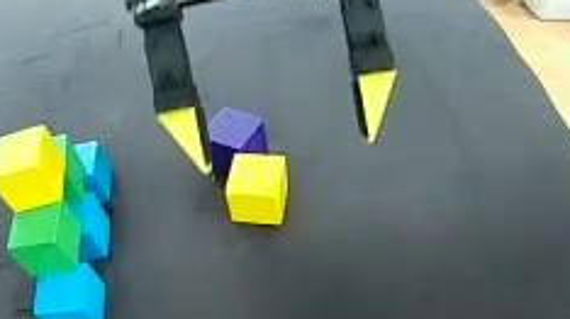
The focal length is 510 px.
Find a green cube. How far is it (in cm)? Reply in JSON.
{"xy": [47, 234], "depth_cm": 25.2}
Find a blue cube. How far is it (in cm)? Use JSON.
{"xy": [69, 298], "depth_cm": 26.6}
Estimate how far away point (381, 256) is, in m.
0.29
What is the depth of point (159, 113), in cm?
26.5
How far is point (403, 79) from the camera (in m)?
0.36
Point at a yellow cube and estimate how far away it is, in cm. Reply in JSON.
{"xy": [256, 176], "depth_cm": 29.2}
